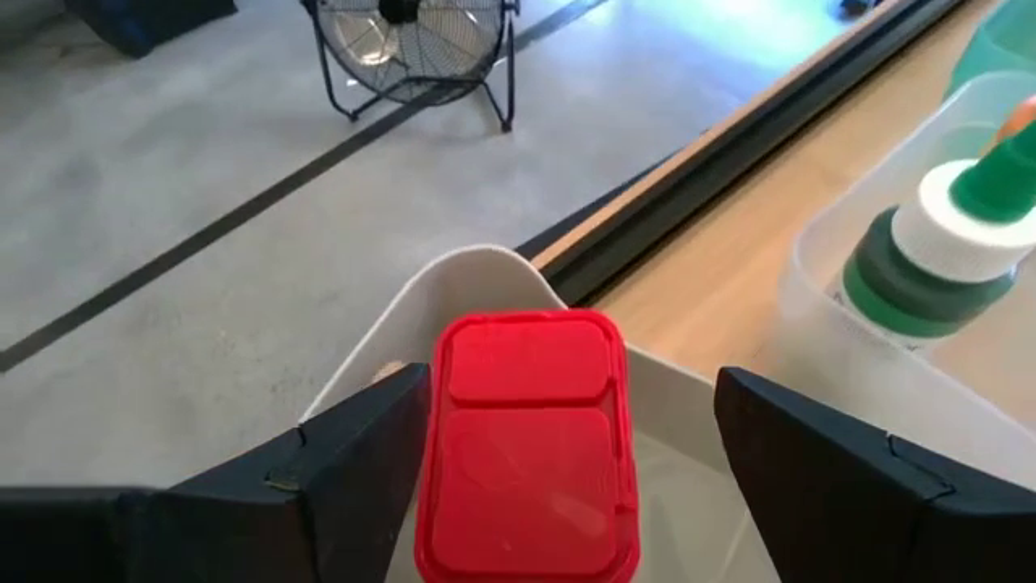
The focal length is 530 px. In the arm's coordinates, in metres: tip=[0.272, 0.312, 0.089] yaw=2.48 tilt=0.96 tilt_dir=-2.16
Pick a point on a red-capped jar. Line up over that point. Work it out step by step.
Red-capped jar: pixel (526, 446)
Spot straight below the gripper: (572, 405)
Error right in the picture ≈ -0.010 m
Error up in the picture ≈ -0.009 m
Picture right, in the arm's axes = (cos(yaw), sin(yaw)) = (cos(2.48), sin(2.48)) = (-0.789, 0.614)
Picture up, in the arm's axes = (-sin(yaw), cos(yaw)) = (-0.614, -0.789)
Move = error right × picture right + error up × picture up = -0.010 × (-0.789, 0.614) + (-0.009) × (-0.614, -0.789) = (0.013, 0.001) m
Target = tip + move = (0.272, 0.312) + (0.013, 0.001) = (0.285, 0.313) m
Length of the move = √(0.013² + 0.001²) = 0.013 m
Lined up before the move (within 0.02 m)? 0.013 < 0.02, so yes
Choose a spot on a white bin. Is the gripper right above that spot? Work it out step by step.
White bin: pixel (470, 269)
Spot straight below the gripper: (572, 405)
Error right in the picture ≈ -0.026 m
Error up in the picture ≈ 0.045 m
Picture right, in the arm's axes = (cos(yaw), sin(yaw)) = (cos(2.48), sin(2.48)) = (-0.789, 0.614)
Picture up, in the arm's axes = (-sin(yaw), cos(yaw)) = (-0.614, -0.789)
Move = error right × picture right + error up × picture up = -0.026 × (-0.789, 0.614) + 0.045 × (-0.614, -0.789) = (-0.007, -0.051) m
Target = tip + move = (0.272, 0.312) + (-0.007, -0.051) = (0.265, 0.261) m
Length of the move = √((-0.007)² + (-0.051)²) = 0.051 m
Lined up (within 0.02 m)? 0.051 ≥ 0.02, so no
